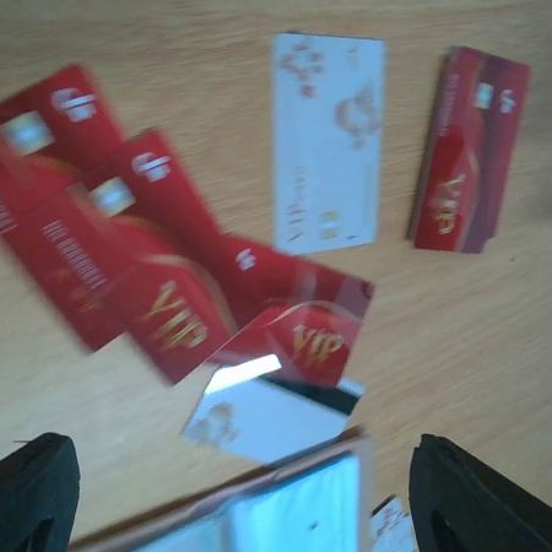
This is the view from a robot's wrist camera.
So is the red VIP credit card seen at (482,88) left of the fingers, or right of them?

Looks like right.

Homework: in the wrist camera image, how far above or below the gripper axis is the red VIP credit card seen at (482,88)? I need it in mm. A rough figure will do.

About 60 mm up.

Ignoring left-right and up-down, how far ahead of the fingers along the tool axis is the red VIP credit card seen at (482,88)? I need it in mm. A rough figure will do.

I'd say 177 mm.

